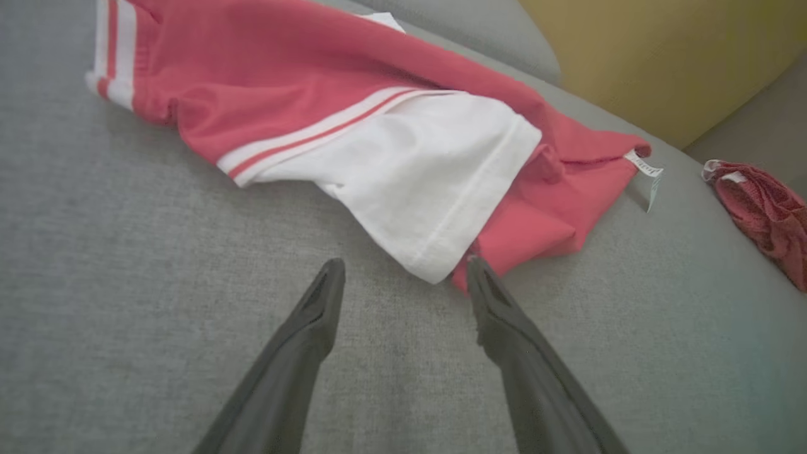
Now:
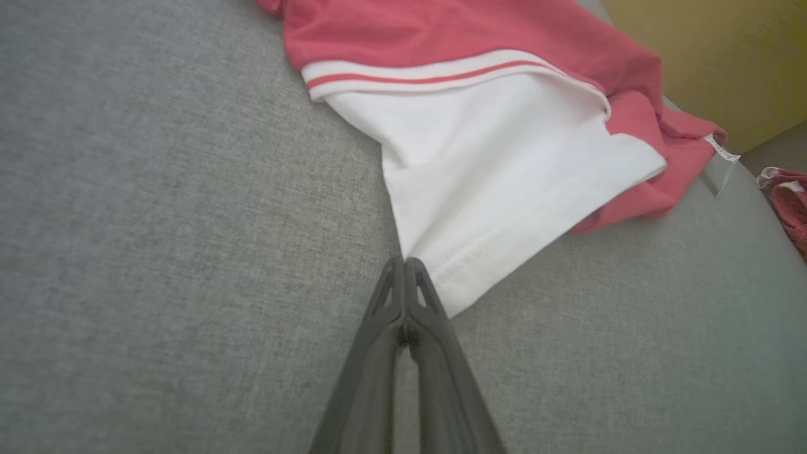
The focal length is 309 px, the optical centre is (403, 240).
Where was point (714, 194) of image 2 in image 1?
[644, 210]
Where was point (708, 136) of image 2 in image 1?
[629, 153]
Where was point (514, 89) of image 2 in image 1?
[375, 174]
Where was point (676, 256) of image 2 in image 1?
[597, 294]
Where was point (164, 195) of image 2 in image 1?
out of view
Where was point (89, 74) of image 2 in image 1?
out of view
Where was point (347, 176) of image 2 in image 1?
[196, 302]
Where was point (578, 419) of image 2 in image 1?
out of view
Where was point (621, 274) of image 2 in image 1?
hidden
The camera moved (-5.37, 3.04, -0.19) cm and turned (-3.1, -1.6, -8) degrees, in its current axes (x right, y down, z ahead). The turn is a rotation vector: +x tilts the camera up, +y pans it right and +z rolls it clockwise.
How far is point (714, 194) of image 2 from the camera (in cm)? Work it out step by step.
Same point in image 1: (644, 210)
Lens distortion: too large to triangulate
Depth ≈ 26.5 cm
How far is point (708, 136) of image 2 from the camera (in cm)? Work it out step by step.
Same point in image 1: (629, 153)
Lens distortion: too large to triangulate
Depth ≈ 26.1 cm
